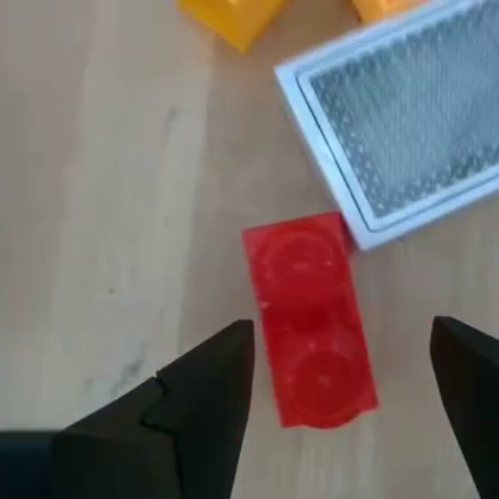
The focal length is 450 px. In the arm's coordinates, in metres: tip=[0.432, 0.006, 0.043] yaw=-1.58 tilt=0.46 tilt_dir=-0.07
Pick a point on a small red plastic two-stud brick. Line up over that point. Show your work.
Small red plastic two-stud brick: at (309, 337)
Spot straight below the gripper: (333, 328)
Offset right in the image: about -0.007 m
Offset up in the image: about -0.002 m
Image right, in the arm's axes = (cos(yaw), sin(yaw)) = (cos(-1.58), sin(-1.58)) = (-0.009, -1.000)
Image up, in the arm's axes = (-sin(yaw), cos(yaw)) = (1.000, -0.009)
Move = offset right * image right + offset up * image up = -0.007 * (-0.009, -1.000) + (-0.002) * (1.000, -0.009) = (-0.002, 0.007) m
Goal = tip + move = (0.432, 0.006) + (-0.002, 0.007) = (0.430, 0.013) m
Length of the move = sqrt((-0.002)^2 + 0.007^2) = 0.007 m
Lined up before the move (within 0.02 m)? 0.007 < 0.02, so yes
